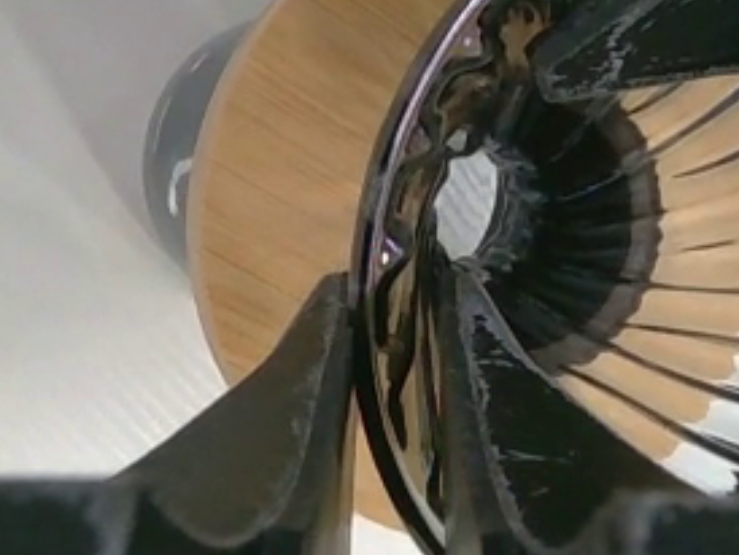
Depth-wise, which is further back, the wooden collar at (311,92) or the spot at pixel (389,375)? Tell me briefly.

I'd go with the wooden collar at (311,92).

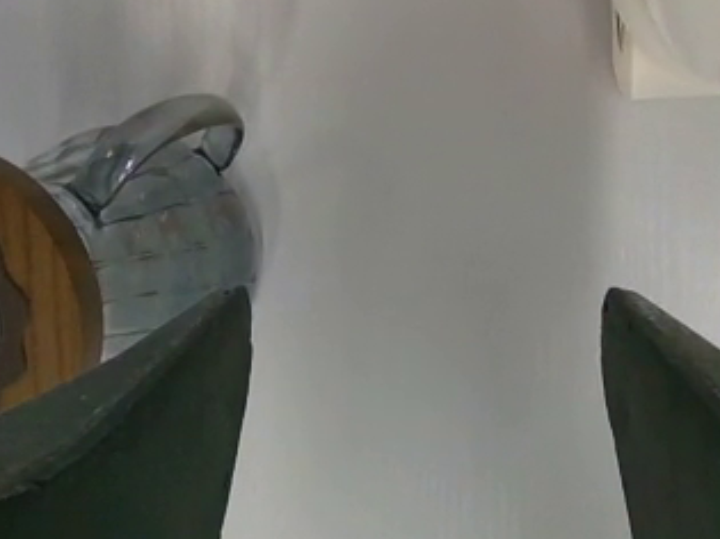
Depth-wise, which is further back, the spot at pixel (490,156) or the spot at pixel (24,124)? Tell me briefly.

I'd go with the spot at pixel (24,124).

